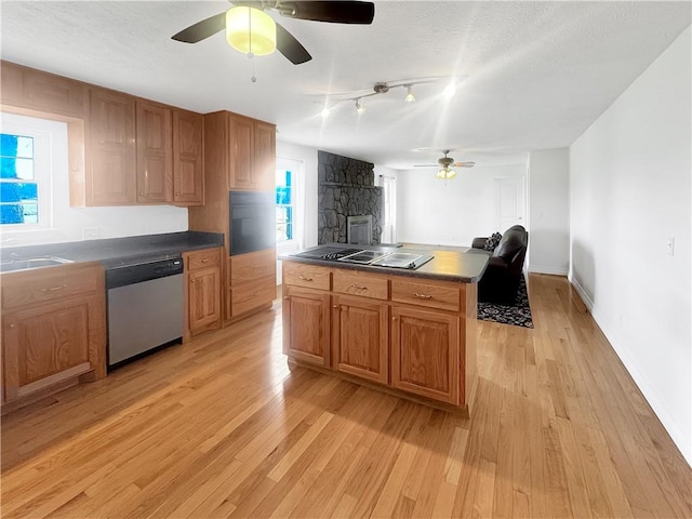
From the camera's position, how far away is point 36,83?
2.66m

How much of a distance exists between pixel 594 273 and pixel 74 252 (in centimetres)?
536

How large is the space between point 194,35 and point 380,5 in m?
0.91

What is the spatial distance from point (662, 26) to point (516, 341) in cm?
256

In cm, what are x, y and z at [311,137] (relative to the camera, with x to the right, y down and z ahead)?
(-49, -177, 533)

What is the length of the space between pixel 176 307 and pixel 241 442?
1.74m

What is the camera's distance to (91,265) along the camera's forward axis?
8.87 feet

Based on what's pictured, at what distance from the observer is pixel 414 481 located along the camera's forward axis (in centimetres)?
177

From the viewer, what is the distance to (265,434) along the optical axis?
2129 mm

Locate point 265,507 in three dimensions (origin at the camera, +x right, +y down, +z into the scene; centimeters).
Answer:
(-35, 109, 161)

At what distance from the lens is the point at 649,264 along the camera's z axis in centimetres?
255

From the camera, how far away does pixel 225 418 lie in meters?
2.29

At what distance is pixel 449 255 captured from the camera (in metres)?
2.92

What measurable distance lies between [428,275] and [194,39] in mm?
1771

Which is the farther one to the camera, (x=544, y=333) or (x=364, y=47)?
(x=544, y=333)

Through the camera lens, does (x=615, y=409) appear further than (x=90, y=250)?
No

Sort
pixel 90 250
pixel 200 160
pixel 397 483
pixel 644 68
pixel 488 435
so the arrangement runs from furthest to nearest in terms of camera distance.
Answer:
pixel 200 160 > pixel 90 250 > pixel 644 68 > pixel 488 435 > pixel 397 483

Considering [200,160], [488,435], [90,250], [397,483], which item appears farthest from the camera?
[200,160]

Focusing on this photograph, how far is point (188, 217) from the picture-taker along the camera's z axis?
421 cm

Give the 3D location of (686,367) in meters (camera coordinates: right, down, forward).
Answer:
(1.85, 0.59, 2.00)

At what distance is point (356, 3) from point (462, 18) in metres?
0.77

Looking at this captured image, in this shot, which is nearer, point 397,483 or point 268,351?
point 397,483

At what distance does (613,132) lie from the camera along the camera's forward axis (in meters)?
3.52
